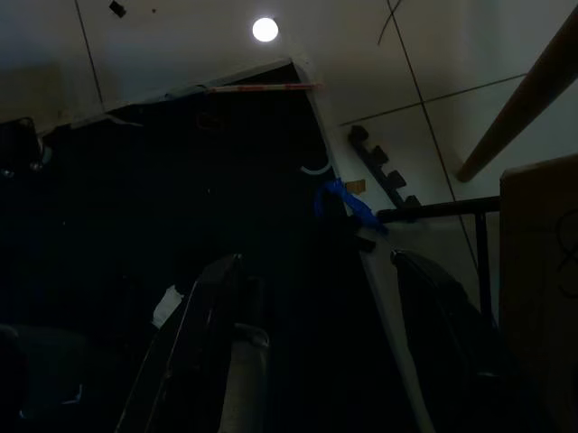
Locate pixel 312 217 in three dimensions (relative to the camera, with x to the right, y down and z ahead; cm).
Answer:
(4.8, 0.4, 69.1)

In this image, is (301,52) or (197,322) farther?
(301,52)

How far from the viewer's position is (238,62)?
75.8cm

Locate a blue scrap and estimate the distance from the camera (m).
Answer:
(360, 210), 0.681 m

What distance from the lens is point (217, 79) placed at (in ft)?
2.376

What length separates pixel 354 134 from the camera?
2.298ft

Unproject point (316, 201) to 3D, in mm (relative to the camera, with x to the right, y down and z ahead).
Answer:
(57, -26, 695)

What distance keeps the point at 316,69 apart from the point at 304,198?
0.263m

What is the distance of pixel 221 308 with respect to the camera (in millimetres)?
83

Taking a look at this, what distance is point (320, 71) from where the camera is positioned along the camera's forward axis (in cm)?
73.3

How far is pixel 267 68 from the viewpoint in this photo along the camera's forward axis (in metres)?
0.728

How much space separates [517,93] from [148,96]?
61.6cm

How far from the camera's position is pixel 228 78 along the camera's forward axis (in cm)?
72.5

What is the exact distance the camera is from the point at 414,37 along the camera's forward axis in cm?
74.9

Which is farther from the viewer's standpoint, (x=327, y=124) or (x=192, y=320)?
(x=327, y=124)

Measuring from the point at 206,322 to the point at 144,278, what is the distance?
628mm

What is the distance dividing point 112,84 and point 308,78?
0.388 meters
